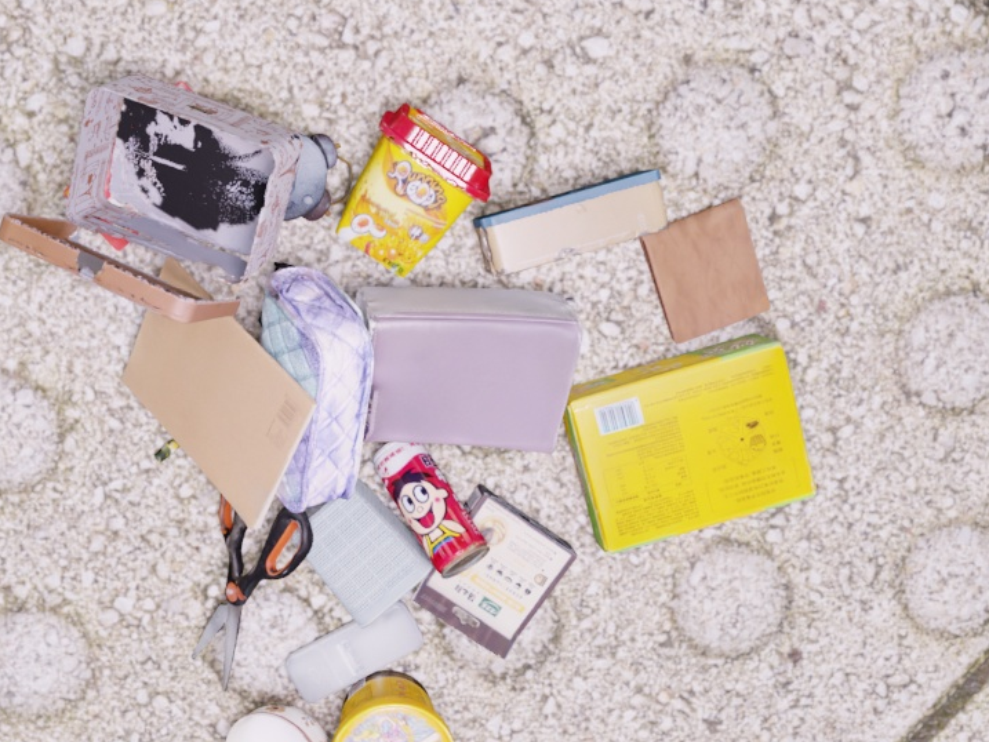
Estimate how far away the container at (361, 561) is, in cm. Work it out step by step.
Edge pixels: (322, 505), (398, 601)
Real size across the line of sight ≈ 11.7 cm
Size in pixels = sqrt((398 - 322)^2 + (601 - 505)^2) = 122 px
Focal length ≈ 1270 px
Depth = focal length * real size / size in pixels = 1270 * 11.7 / 122 = 121.8 cm
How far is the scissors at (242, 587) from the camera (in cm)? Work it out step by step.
Edge pixels: (224, 498), (195, 657)
Real size across the line of sight ≈ 15.3 cm
Size in pixels = sqrt((224 - 195)^2 + (657 - 498)^2) = 162 px
Depth = focal length * real size / size in pixels = 1270 * 15.3 / 162 = 119.9 cm
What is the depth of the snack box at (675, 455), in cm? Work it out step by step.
Edge pixels: (578, 471), (798, 412)
Real size across the line of sight ≈ 21.7 cm
Size in pixels = sqrt((798 - 578)^2 + (471 - 412)^2) = 228 px
Depth = focal length * real size / size in pixels = 1270 * 21.7 / 228 = 120.9 cm
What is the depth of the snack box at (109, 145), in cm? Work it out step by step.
Edge pixels: (138, 76), (139, 244)
Real size across the line of sight ≈ 15.5 cm
Size in pixels = sqrt((139 - 138)^2 + (244 - 76)^2) = 168 px
Depth = focal length * real size / size in pixels = 1270 * 15.5 / 168 = 117.2 cm
